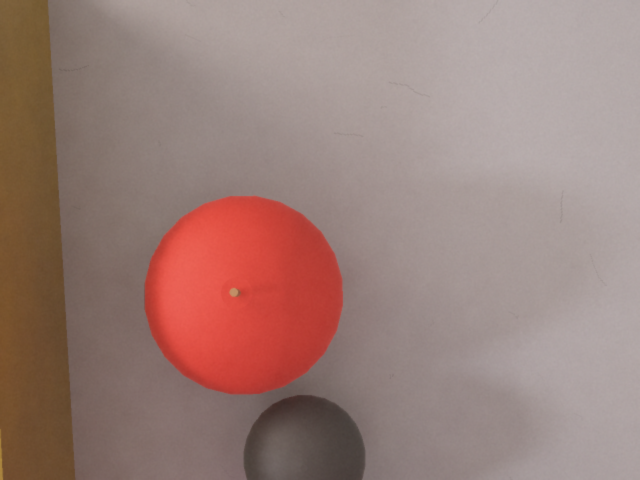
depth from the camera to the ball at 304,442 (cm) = 29.1
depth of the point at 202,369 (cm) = 28.3
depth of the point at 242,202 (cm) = 29.2
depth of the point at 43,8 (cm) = 33.7
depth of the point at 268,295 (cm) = 27.4
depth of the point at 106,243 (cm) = 33.7
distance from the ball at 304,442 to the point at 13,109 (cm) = 14.6
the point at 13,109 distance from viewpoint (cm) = 29.2
